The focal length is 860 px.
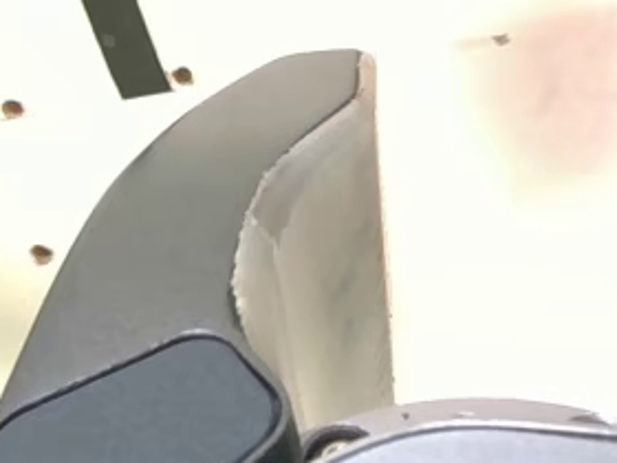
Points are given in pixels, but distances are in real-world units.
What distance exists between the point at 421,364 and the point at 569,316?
68mm

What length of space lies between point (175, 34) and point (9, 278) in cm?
13.8

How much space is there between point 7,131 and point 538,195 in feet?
0.657

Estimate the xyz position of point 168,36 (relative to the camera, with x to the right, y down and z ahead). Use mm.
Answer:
(-48, -67, 294)

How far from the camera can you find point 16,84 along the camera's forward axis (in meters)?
0.310

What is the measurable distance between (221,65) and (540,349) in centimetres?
18.6

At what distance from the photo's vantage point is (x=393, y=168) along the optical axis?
0.323m

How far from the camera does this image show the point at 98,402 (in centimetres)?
7.2

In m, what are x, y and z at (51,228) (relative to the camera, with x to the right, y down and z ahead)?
(-0.101, -0.002, 0.350)

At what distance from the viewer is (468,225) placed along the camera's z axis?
1.103 feet

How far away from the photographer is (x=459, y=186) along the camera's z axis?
32.5 cm

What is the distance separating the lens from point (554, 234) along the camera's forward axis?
33.6cm

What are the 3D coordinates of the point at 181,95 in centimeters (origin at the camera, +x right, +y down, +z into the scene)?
(-4.5, -4.9, 30.9)

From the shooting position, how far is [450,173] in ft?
1.054

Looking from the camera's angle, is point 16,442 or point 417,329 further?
point 417,329

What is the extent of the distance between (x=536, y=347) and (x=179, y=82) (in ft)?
0.623

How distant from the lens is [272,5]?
0.285 m

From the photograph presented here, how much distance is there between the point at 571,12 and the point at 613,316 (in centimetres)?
14.2

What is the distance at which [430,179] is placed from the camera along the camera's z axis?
32.4 centimetres
